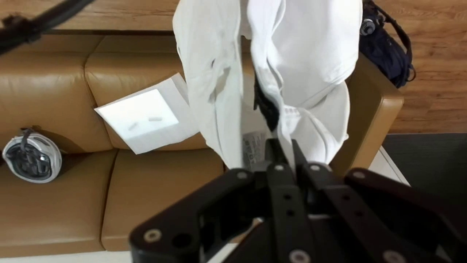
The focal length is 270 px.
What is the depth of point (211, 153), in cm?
133.8
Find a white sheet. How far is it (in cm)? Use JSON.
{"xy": [142, 113], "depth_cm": 113.2}
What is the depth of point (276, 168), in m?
0.13
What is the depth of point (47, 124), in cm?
108.4
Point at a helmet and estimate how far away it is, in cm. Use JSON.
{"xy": [33, 157], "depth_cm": 105.9}
